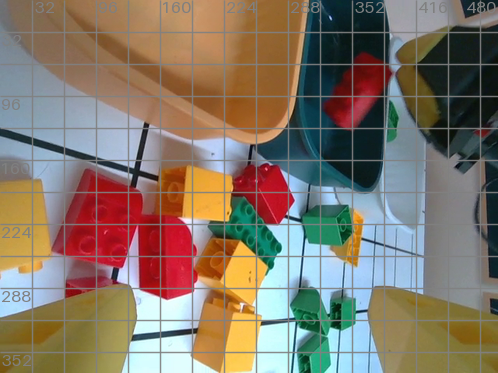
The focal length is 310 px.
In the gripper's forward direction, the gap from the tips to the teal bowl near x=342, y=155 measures 0.267 m.
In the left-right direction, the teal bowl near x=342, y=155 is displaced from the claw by 0.107 m right.
